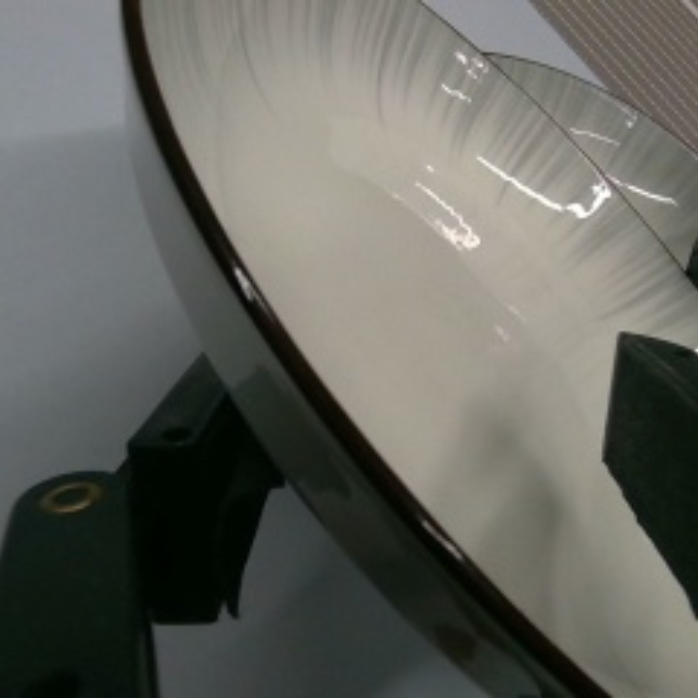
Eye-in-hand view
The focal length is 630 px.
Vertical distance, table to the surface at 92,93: 0 millimetres
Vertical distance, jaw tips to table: 49 millimetres
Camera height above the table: 139 millimetres
